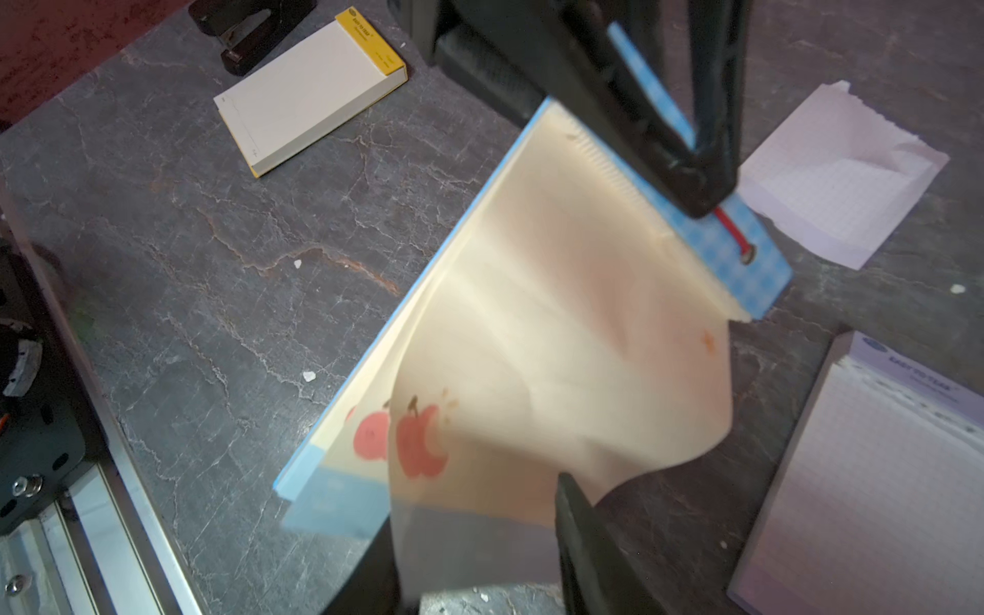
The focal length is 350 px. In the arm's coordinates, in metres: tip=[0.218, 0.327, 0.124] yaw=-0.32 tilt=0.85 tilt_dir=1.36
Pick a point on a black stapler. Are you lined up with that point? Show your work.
Black stapler: at (250, 24)
Where the gripper would land if it went straight down: (510, 472)
Error right in the image ~ -0.235 m
Error up in the image ~ 0.354 m
Image right, in the arm's axes = (cos(yaw), sin(yaw)) = (cos(-0.32), sin(-0.32)) = (0.949, -0.315)
Image up, in the arm's axes = (-sin(yaw), cos(yaw)) = (0.315, 0.949)
Move = error right * image right + error up * image up = -0.235 * (0.949, -0.315) + 0.354 * (0.315, 0.949) = (-0.112, 0.410) m
Target = tip + move = (0.218, 0.327) + (-0.112, 0.410) = (0.106, 0.737) m
Distance to move = sqrt((-0.112)**2 + 0.410**2) = 0.425 m
Lined up (within 0.02 m)? 0.425 >= 0.02, so no
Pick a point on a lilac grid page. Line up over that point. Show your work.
Lilac grid page: at (873, 530)
Where the gripper would land if it went straight down: (510, 472)
Error right in the image ~ 0.177 m
Error up in the image ~ -0.020 m
Image right, in the arm's axes = (cos(yaw), sin(yaw)) = (cos(-0.32), sin(-0.32)) = (0.949, -0.315)
Image up, in the arm's axes = (-sin(yaw), cos(yaw)) = (0.315, 0.949)
Move = error right * image right + error up * image up = 0.177 * (0.949, -0.315) + (-0.020) * (0.315, 0.949) = (0.162, -0.075) m
Target = tip + move = (0.218, 0.327) + (0.162, -0.075) = (0.380, 0.252) m
Distance to move = sqrt(0.162**2 + (-0.075)**2) = 0.179 m
Already lined up (within 0.02 m)? 0.179 >= 0.02, so no
